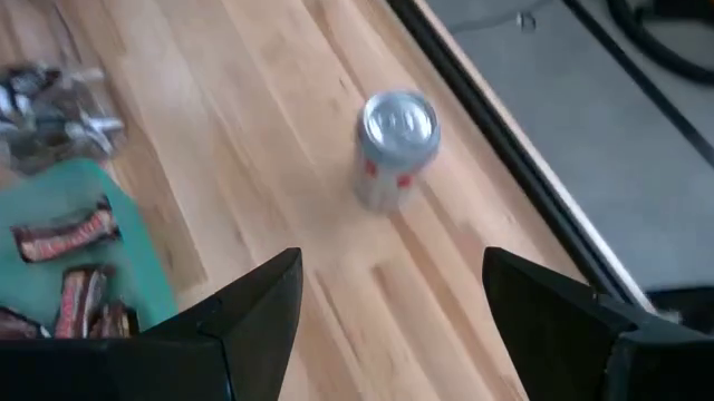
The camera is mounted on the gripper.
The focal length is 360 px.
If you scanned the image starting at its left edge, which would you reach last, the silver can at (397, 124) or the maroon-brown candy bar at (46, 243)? the silver can
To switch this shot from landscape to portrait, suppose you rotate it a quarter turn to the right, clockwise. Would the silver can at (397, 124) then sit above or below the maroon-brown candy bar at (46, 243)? below
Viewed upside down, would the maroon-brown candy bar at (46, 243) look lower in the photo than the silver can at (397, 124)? no
